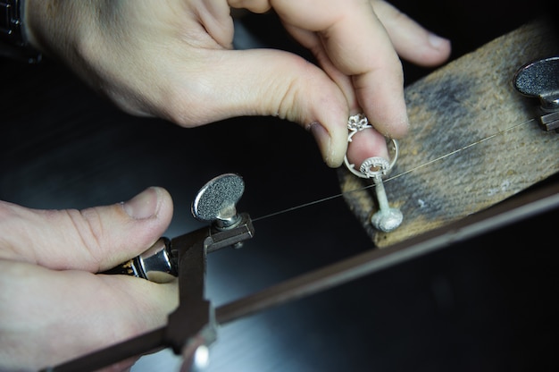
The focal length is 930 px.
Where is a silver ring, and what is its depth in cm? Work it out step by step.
Position in the image: (369, 162)
Endpoints: (351, 116), (380, 176)
Size in the image = √((380 - 351)² + (176 - 116)²) = 67 px
Actual size ≈ 2.5 cm
Distance = focal length · actual size / size in the image = 930 · 2.5 / 67 = 34.7 cm
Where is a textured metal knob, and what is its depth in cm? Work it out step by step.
Position in the image: (219, 200)
Endpoints: (204, 220), (238, 175)
Size in the image = √((238 - 204)² + (220 - 175)²) = 56 px
Actual size ≈ 2.0 cm
Distance = focal length · actual size / size in the image = 930 · 2.0 / 56 = 33.2 cm
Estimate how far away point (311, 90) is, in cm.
36.5
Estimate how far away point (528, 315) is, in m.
0.40
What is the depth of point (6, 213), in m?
0.33
